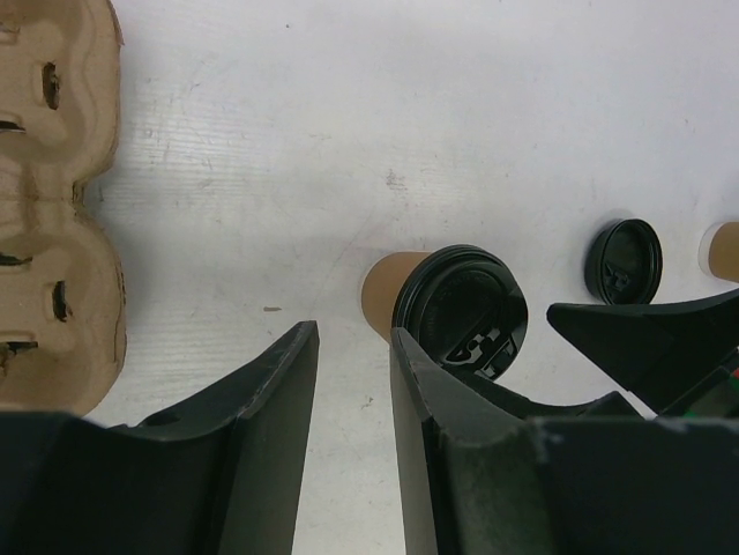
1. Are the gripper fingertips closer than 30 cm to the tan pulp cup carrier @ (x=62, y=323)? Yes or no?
Yes.
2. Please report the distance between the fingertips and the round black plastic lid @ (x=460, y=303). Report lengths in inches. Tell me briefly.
The distance from the fingertips to the round black plastic lid @ (x=460, y=303) is 5.0 in.
